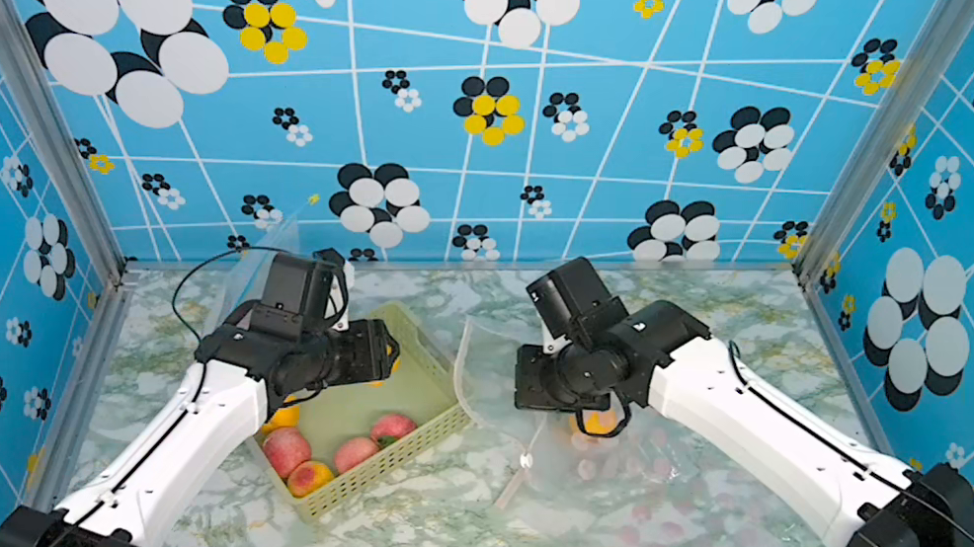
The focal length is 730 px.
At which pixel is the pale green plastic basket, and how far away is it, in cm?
(420, 384), 109.0 cm
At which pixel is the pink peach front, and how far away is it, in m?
(358, 449), 0.937 m
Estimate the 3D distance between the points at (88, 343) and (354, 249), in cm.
46.2
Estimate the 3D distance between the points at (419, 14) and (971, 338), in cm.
81.2
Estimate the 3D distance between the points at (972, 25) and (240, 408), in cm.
98.7
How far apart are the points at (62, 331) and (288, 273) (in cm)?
65.3
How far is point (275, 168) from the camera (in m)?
1.107
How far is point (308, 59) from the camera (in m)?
0.990
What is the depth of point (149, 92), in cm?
102.1
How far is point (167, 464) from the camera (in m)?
0.506
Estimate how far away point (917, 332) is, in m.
1.005
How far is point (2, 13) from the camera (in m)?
0.901
